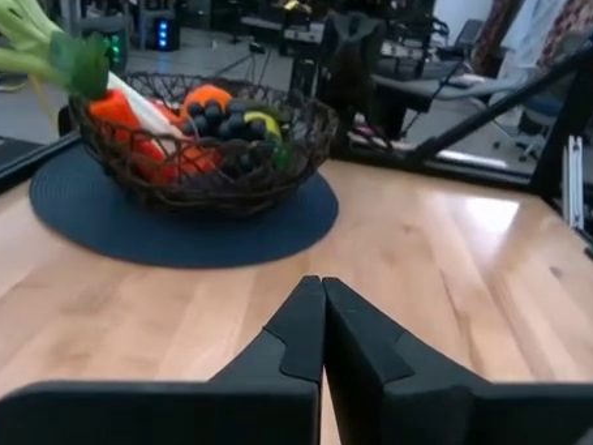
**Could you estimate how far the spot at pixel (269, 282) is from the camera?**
38.9 cm.

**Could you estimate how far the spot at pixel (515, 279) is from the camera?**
46.3 cm.

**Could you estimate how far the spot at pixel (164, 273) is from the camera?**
37.6 cm.

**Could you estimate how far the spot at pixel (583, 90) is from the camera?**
65.0 cm.

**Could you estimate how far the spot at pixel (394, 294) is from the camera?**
40.4 cm.

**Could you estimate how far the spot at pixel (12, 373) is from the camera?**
25.8 cm.

